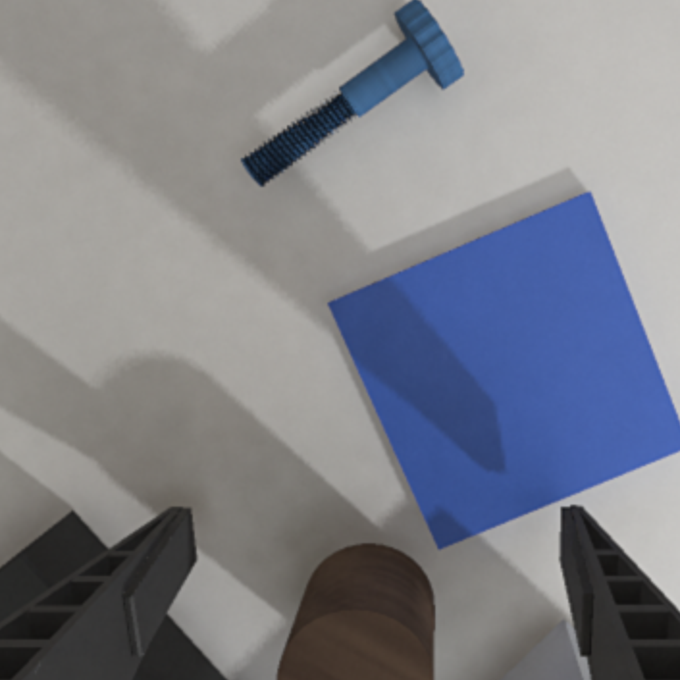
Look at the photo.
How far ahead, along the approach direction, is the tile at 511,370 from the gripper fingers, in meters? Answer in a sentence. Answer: The remaining forward travel before the fingers are even with the tile at 511,370 is 0.018 meters.
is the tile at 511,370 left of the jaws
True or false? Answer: False
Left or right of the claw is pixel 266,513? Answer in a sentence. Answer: From the hand's current position, pixel 266,513 is to the left.
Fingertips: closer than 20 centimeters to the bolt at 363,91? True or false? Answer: True
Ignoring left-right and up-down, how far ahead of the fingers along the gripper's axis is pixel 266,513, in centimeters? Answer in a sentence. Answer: The approach-axis offset between the TCP and pixel 266,513 is 1.4 centimeters.
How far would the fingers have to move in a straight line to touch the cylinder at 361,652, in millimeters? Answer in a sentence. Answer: Measured from the fingertips, the cylinder at 361,652 is 26 millimeters away.
